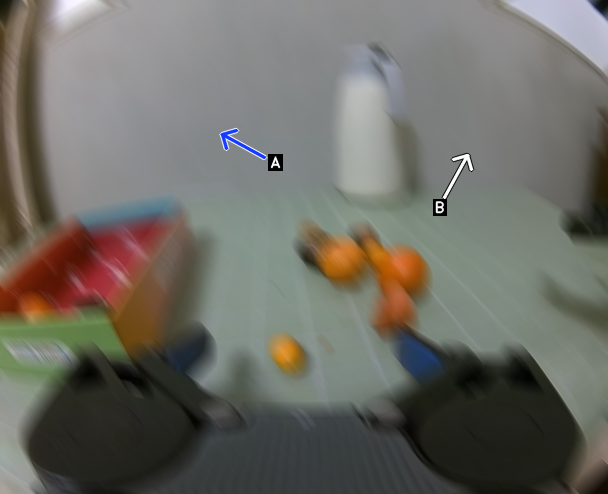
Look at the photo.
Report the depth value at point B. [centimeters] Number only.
56.1

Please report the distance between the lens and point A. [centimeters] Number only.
51.6

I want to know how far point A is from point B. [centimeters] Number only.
55.5

